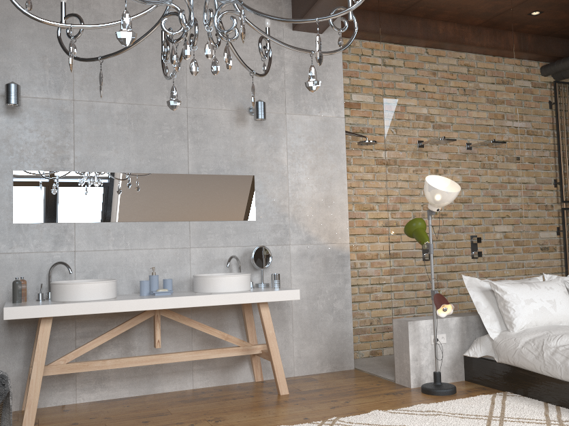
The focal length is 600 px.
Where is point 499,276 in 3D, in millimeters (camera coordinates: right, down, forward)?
(1842, 549, 5191)

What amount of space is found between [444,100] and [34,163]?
3.30m

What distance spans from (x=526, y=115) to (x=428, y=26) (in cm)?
124

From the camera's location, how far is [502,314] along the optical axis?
4.54 metres

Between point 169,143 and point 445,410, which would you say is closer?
point 445,410

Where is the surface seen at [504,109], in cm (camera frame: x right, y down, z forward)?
(195, -92, 534)

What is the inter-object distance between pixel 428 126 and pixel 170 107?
2.69m

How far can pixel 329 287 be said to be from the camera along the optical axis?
5.25 meters

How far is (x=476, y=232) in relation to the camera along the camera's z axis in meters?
5.13

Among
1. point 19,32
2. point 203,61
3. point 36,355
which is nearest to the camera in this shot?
point 36,355

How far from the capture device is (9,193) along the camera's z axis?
14.1 feet

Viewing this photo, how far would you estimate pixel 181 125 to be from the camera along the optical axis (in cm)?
482

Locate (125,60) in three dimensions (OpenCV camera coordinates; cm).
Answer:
(-124, -119, 468)

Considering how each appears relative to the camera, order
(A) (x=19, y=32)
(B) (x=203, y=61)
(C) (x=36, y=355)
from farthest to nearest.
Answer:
(B) (x=203, y=61) → (A) (x=19, y=32) → (C) (x=36, y=355)

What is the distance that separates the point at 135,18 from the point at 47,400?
3041 mm

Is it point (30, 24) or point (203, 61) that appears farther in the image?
point (203, 61)

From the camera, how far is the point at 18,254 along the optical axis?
429 cm

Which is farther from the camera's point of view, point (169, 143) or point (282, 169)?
point (282, 169)

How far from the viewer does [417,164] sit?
4932 millimetres

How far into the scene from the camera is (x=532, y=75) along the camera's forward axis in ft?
18.1

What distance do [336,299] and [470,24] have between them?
8.75 ft

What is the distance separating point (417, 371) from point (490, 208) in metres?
1.59

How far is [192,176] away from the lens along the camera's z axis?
4.82 meters
